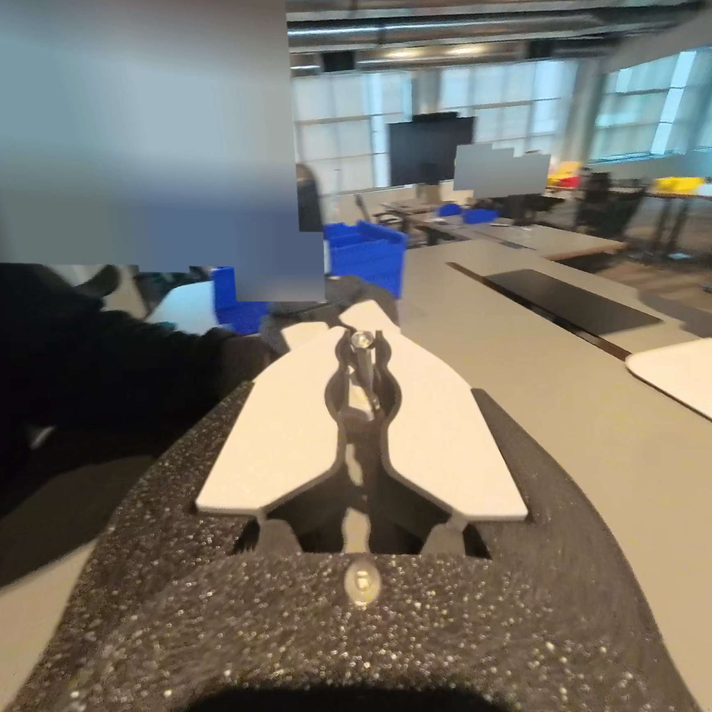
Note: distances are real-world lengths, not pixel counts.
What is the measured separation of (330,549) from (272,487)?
166mm

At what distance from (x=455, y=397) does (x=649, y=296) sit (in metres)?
0.543

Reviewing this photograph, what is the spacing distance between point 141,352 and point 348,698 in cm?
34.7

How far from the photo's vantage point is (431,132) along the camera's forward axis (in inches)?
186.66

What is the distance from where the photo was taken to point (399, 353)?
0.348 ft

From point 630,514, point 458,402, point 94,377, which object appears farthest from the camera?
point 94,377

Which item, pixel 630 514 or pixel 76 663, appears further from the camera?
pixel 630 514

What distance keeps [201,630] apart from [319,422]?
4.3 cm

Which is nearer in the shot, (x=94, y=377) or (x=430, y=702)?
(x=430, y=702)

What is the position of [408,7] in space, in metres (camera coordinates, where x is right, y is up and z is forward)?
(0.592, 3.935, 3.655)

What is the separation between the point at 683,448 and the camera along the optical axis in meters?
0.237

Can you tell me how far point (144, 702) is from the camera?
39 millimetres

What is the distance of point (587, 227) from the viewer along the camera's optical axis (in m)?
3.256

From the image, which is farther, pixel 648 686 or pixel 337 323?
pixel 337 323

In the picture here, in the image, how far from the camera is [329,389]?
94 millimetres

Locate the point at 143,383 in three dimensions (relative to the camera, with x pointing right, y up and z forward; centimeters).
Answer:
(-19.9, -2.6, 31.3)

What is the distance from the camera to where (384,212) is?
4647 millimetres

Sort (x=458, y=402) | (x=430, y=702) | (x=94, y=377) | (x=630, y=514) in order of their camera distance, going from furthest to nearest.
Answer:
1. (x=94, y=377)
2. (x=630, y=514)
3. (x=458, y=402)
4. (x=430, y=702)

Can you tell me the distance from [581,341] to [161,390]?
0.449 m

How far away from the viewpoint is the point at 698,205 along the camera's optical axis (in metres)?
4.523

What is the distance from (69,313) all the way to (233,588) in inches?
14.36

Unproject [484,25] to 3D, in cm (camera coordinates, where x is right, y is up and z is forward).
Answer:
(167.4, 430.7, 421.2)

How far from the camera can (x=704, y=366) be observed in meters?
0.307
